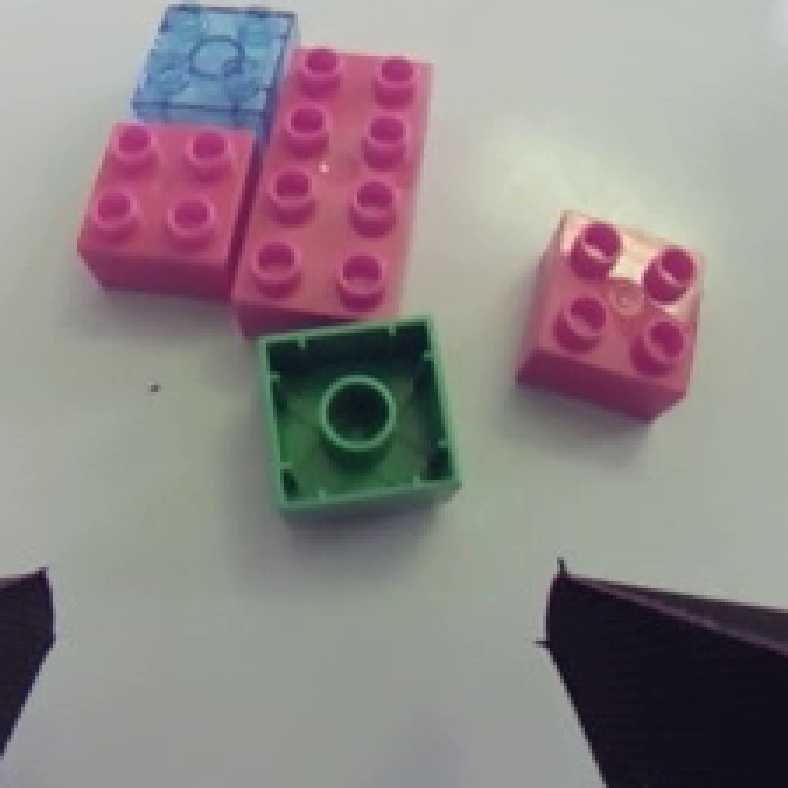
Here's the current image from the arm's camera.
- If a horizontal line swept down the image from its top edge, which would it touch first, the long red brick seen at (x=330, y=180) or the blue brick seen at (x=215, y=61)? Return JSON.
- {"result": "the blue brick"}
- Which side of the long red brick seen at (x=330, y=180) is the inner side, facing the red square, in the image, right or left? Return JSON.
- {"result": "left"}
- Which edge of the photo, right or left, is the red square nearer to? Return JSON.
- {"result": "left"}
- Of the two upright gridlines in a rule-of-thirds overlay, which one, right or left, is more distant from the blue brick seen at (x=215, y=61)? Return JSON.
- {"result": "right"}
